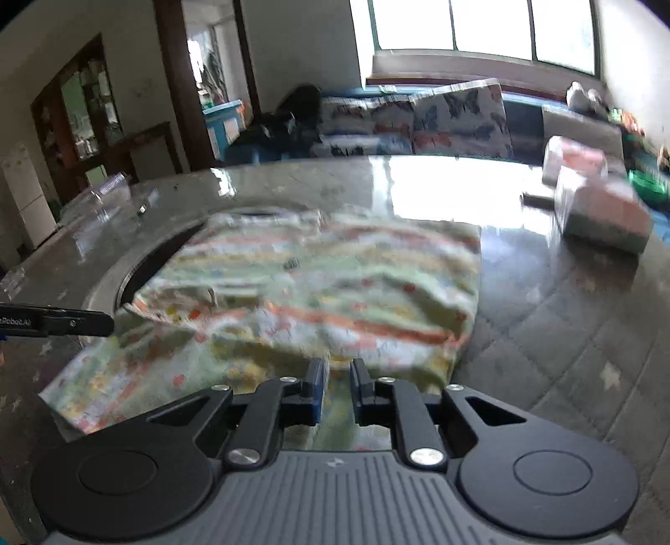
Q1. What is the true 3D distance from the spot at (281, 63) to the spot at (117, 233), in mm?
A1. 1928

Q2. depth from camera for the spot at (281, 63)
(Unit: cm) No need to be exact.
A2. 171

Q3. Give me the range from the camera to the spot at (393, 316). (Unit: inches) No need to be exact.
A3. 8

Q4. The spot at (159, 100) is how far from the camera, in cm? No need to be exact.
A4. 205

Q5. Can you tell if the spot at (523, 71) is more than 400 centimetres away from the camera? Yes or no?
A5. no

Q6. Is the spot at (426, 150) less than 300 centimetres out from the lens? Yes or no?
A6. yes

